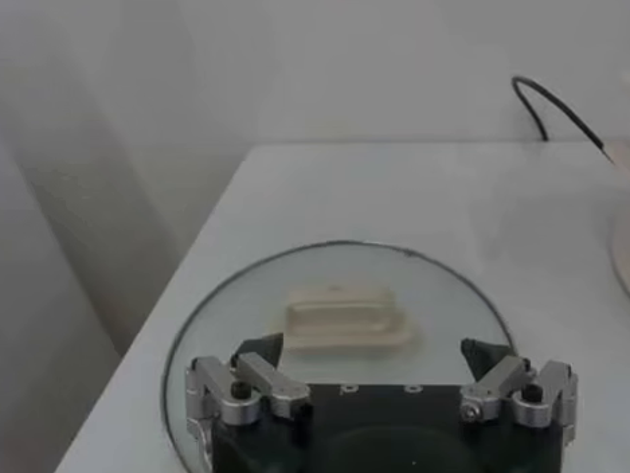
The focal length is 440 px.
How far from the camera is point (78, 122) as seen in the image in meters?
0.71

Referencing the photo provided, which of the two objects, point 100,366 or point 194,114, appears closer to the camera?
point 194,114

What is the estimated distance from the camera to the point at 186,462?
0.986 feet

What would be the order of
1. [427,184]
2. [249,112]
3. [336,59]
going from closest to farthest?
[427,184] < [336,59] < [249,112]

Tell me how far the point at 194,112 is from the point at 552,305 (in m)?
0.56

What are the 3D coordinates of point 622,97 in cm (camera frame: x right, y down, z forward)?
(44.3, -20.1, 59.9)

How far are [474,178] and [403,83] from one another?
6.79 inches

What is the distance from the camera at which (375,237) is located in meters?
0.49

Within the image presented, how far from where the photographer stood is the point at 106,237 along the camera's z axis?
2.767 feet

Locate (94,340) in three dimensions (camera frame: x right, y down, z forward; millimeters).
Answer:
(-375, 178, 783)

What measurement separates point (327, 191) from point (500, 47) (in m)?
0.31

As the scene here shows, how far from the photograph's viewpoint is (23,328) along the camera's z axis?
637 mm

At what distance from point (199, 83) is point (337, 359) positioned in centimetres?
48.0

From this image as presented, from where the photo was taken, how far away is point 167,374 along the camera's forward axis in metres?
0.36

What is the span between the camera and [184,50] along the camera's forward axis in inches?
24.91

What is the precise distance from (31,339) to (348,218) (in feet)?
1.59

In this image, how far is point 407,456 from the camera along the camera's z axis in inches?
4.75

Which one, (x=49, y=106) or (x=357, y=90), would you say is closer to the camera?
(x=357, y=90)

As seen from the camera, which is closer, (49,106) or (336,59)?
(336,59)

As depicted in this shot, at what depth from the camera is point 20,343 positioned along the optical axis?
2.074ft

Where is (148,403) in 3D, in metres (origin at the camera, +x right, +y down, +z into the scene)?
(-0.126, 0.128, 0.346)

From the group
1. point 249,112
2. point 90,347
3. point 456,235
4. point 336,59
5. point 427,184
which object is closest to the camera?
point 456,235

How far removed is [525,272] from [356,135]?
35.0 centimetres
